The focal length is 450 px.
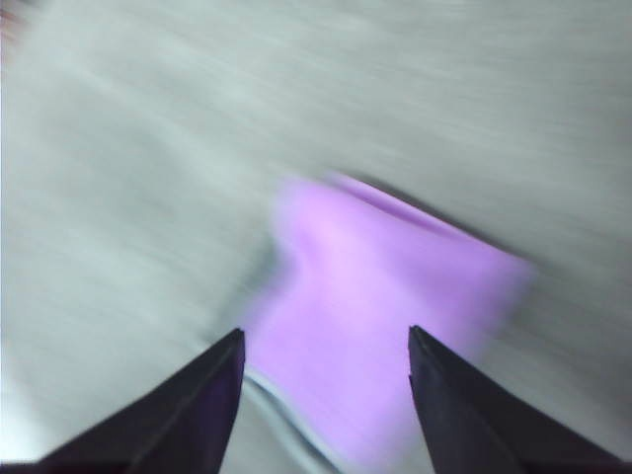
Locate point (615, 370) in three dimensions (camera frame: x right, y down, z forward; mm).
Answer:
(116, 54, 178)

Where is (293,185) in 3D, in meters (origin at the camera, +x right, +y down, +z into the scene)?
(-0.020, -0.032, 0.283)

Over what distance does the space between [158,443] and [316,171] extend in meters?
0.22

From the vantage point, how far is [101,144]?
1.334 feet

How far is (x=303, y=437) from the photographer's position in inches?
9.32

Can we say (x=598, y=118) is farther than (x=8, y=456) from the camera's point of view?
No

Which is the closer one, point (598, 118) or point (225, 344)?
point (225, 344)

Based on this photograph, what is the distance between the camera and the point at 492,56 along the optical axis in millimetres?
240

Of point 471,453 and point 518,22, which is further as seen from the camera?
point 518,22

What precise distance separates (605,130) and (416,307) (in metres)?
0.12

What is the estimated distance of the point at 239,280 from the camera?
0.28 metres

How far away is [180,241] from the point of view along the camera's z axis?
322 mm

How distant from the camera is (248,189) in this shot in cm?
30.3

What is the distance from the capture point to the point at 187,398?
86 mm

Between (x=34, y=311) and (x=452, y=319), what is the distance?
36.5 cm

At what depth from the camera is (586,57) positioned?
0.21 meters

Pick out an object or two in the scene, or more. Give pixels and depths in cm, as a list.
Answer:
- purple cloth (385, 297): 20.3 cm

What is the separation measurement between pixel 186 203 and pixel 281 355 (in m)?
0.15
